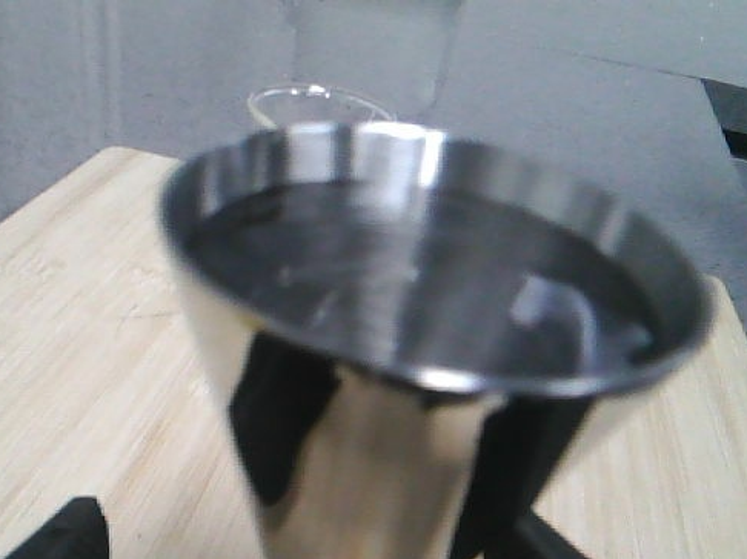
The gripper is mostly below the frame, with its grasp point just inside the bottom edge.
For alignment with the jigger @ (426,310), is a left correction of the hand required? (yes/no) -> No.
